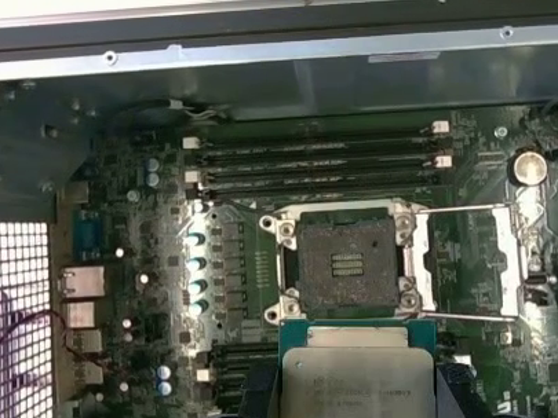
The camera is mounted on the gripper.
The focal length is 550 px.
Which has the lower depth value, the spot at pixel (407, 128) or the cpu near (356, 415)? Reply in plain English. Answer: In this photo, of the spot at pixel (407, 128) and the cpu near (356, 415), the one closer to the camera is the cpu near (356, 415).
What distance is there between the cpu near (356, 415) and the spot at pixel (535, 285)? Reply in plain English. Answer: The segment joining the cpu near (356, 415) and the spot at pixel (535, 285) has a length of 0.207 m.
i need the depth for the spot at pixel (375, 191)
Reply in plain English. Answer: The z-distance from the camera to the spot at pixel (375, 191) is 0.328 m.
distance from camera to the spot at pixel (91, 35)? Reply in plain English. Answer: The z-distance from the camera to the spot at pixel (91, 35) is 0.193 m.
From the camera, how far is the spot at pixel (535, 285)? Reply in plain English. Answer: The range from the camera to the spot at pixel (535, 285) is 0.318 m.
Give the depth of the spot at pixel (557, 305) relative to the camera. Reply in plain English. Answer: The photo places the spot at pixel (557, 305) at a depth of 0.318 m.
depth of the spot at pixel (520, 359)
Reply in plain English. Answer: From the lens, the spot at pixel (520, 359) is about 0.319 m away.
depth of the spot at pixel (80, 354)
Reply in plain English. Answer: From the lens, the spot at pixel (80, 354) is about 0.328 m away.
